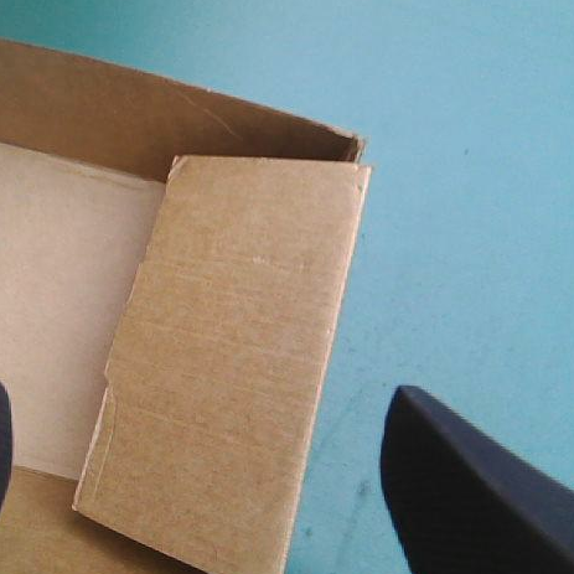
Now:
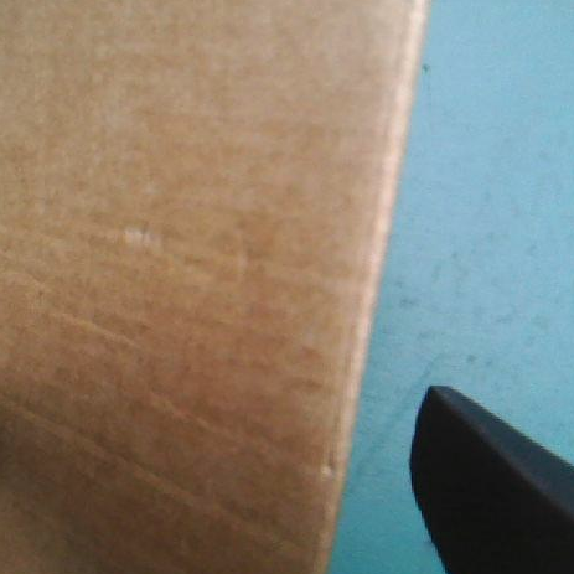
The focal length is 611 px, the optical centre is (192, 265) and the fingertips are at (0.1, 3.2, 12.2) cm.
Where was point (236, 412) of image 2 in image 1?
[296, 317]
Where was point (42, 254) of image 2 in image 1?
[211, 268]
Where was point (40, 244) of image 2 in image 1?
[210, 265]
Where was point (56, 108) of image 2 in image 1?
[227, 214]
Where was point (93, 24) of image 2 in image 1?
[248, 188]
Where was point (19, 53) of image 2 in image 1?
[210, 194]
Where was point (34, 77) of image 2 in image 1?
[217, 203]
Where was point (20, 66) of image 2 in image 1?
[210, 199]
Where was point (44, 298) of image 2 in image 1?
[209, 285]
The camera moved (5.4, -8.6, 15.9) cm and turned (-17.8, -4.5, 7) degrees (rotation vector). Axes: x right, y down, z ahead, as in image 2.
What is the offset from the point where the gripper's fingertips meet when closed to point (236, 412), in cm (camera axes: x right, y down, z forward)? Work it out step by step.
Same point in image 1: (296, 317)
Lens distortion: small
With the camera's turn undone = (296, 317) rotated by (17.8, 4.5, -7) degrees = (344, 107)
Disparity in y = 107 - 412 = -305 px
Pixels from centre = 107 - 265 = -158 px
Depth = (focal length · move down - pixels from centre · move ahead) / disparity = (611 · (-8.6) - (-158) · 15.9) / (-305) = (-5254.6 - (-2512.2)) / (-305) = -2742.4 / (-305) = 9.0 cm
Right of the camera = (x - centre x) · depth / focal length = (236 - 192) · 9.0 / 611 = 0.6 cm
Down from the camera = (y - centre y) · depth / focal length = (412 - 265) · 9.0 / 611 = 2.2 cm
Offset = (right, down, depth) - fingertips = (0.6, 2.2, 9.0) - (0.1, 3.2, 12.2) = (0.5, -1.0, -3.2) cm
Between the fingers? no
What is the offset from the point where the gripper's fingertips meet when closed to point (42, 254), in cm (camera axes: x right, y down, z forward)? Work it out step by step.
Same point in image 1: (211, 268)
Lens distortion: small
With the camera's turn undone = (211, 268) rotated by (17.8, 4.5, -7) degrees = (250, 66)
Disparity in x = 250 - 42 = 208 px
Pixels from centre = 250 - 192 = 58 px
Depth = (focal length · move right - pixels from centre · move ahead) / disparity = (611 · 5.4 - 58 · 15.9) / 208 = (3299.4 - 922.2) / 208 = 2377.2 / 208 = 11.4 cm
Right of the camera = (x - centre x) · depth / focal length = (42 - 192) · 11.4 / 611 = -2.8 cm
Down from the camera = (y - centre y) · depth / focal length = (254 - 265) · 11.4 / 611 = -0.2 cm
Offset = (right, down, depth) - fingertips = (-2.8, -0.2, 11.4) - (0.1, 3.2, 12.2) = (-2.9, -3.4, -0.8) cm
Between the fingers? no
